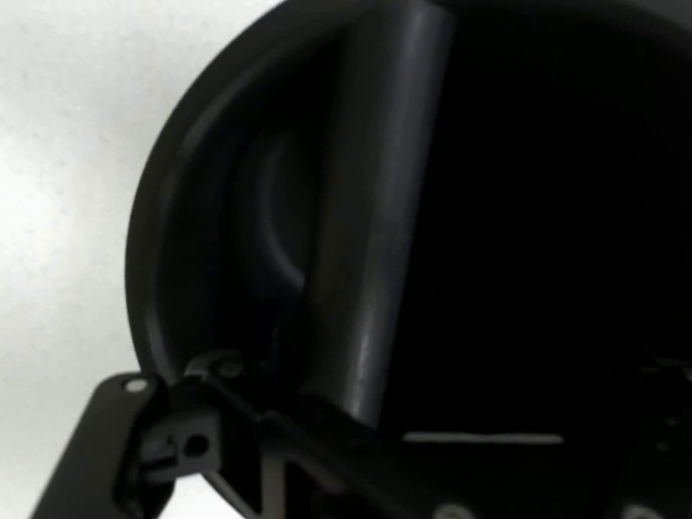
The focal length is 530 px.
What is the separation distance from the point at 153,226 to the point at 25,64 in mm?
166

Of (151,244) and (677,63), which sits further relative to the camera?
(151,244)

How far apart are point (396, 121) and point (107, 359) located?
251 mm

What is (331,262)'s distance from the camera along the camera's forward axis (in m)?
0.131

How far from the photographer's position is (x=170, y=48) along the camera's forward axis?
247mm

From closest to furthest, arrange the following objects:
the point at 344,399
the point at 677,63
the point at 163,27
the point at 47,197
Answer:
the point at 677,63 → the point at 344,399 → the point at 163,27 → the point at 47,197

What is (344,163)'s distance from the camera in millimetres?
124

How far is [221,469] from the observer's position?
0.113m

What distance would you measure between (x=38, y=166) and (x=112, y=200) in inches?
1.52

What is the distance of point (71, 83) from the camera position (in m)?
0.249

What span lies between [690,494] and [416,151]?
3.20 inches

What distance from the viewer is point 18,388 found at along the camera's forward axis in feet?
0.993

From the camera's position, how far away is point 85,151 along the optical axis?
26.1 centimetres

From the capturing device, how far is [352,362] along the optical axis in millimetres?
136

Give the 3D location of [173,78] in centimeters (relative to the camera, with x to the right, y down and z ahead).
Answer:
(-8.3, -8.7, 25.3)

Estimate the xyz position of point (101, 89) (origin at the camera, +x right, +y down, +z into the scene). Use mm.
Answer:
(-118, -82, 251)

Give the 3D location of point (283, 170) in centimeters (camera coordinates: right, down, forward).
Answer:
(-3.0, -4.3, 25.2)

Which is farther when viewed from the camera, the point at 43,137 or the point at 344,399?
the point at 43,137

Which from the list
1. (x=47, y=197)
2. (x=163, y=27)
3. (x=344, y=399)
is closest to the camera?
(x=344, y=399)

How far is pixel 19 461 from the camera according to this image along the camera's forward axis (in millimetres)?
320

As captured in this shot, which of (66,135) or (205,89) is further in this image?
(66,135)

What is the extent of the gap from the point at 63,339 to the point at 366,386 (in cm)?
22.8

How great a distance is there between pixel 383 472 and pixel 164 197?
93 millimetres
